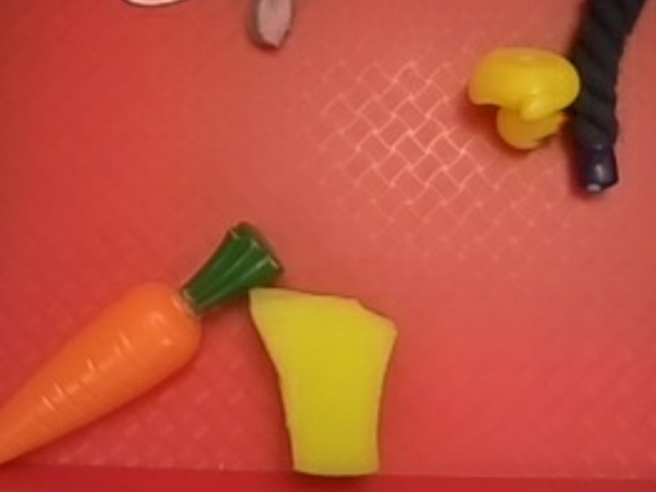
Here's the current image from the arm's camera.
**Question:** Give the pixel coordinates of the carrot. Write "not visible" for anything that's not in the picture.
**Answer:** (93, 354)

